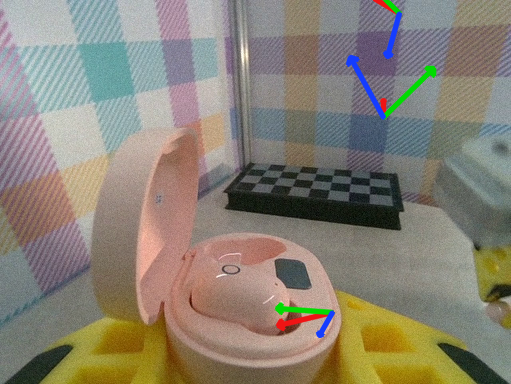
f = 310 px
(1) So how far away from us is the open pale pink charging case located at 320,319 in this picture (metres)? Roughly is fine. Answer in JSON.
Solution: {"estimate_m": 0.06}
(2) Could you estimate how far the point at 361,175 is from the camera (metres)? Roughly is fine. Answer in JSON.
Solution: {"estimate_m": 0.72}
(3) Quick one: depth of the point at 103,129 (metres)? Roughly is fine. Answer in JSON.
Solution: {"estimate_m": 0.54}
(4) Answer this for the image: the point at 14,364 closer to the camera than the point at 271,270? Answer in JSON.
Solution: {"estimate": false}
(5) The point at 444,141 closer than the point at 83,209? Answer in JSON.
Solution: {"estimate": false}
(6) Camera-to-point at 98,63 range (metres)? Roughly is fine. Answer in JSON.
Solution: {"estimate_m": 0.51}
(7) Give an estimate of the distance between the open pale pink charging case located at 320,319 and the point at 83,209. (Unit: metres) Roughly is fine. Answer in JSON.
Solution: {"estimate_m": 0.56}
